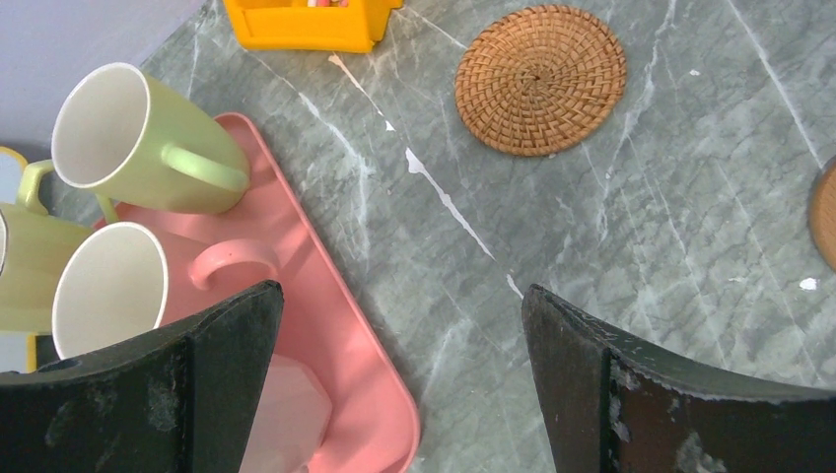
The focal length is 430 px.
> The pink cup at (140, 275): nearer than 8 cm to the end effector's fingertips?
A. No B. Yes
A
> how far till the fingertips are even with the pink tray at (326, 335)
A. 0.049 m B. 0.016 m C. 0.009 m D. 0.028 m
A
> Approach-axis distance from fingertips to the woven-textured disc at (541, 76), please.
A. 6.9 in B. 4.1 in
A
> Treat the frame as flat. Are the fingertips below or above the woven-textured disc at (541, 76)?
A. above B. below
B
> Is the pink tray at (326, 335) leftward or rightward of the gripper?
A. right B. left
B
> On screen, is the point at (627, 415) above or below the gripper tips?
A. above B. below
B
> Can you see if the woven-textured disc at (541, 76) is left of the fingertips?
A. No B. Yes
A
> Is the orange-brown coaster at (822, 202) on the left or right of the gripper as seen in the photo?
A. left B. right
B
